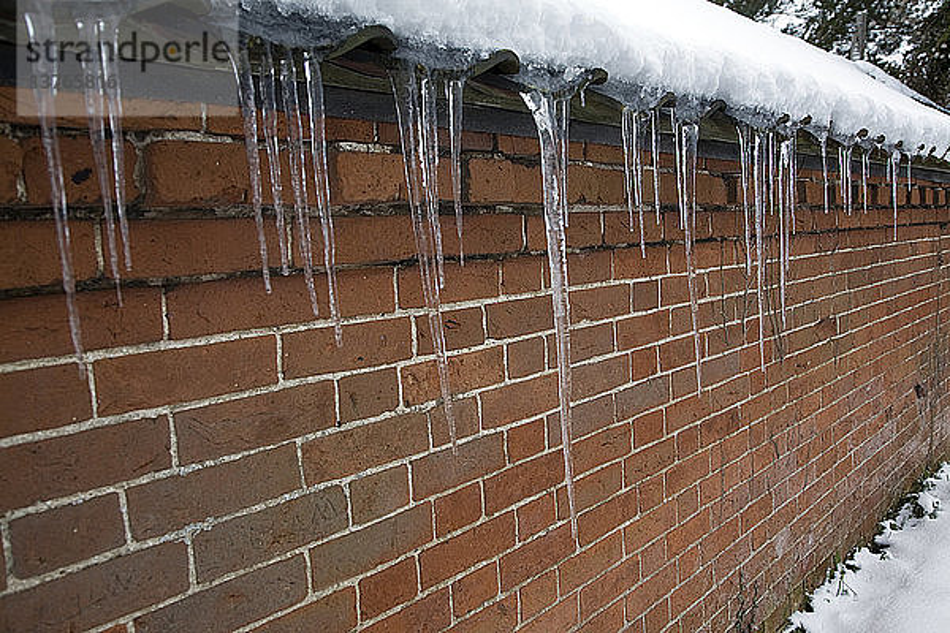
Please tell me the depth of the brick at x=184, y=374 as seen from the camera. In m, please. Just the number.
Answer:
1.14
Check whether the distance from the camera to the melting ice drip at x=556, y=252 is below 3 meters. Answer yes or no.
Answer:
yes
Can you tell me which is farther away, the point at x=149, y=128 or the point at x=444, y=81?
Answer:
point at x=444, y=81
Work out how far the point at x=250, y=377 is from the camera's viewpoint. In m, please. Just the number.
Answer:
1.20
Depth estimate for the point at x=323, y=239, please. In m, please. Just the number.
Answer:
1.26
